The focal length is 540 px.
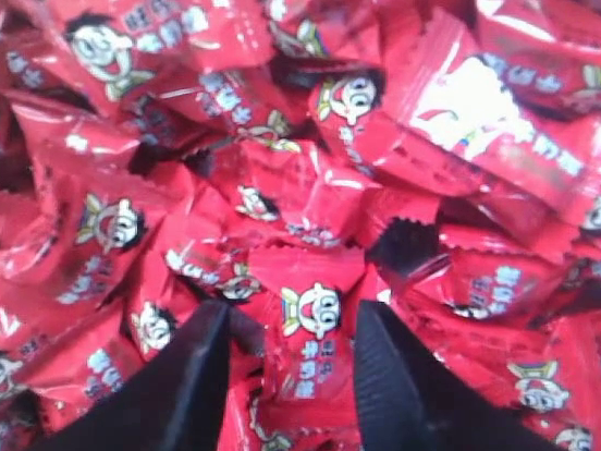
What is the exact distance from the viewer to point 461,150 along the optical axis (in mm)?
96

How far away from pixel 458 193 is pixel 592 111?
1.15 inches

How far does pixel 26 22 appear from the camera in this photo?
10.8 centimetres

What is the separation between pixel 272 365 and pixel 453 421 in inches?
2.39

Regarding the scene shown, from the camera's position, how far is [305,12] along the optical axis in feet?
0.31

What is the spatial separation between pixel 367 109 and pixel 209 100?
0.107 feet

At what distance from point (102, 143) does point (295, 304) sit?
0.06m

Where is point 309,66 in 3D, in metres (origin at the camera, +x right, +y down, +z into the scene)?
(0.002, -0.033, 0.109)

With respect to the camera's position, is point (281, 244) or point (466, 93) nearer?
point (466, 93)

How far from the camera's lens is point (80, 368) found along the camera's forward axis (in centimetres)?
12.8

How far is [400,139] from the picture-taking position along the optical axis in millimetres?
101

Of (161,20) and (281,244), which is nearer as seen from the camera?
(161,20)

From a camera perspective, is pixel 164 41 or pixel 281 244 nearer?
pixel 164 41

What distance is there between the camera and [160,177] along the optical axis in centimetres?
12.1

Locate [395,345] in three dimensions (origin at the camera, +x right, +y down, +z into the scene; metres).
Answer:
(0.017, 0.021, 0.095)

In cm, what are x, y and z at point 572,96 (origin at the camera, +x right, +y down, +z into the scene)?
(4.9, -2.3, 9.7)

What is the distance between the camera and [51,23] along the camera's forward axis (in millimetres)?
98

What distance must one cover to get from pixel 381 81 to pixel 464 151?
0.02 metres

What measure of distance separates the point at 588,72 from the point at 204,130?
0.08 meters

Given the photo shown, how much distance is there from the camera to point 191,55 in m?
0.10

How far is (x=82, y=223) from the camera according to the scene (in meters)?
0.11
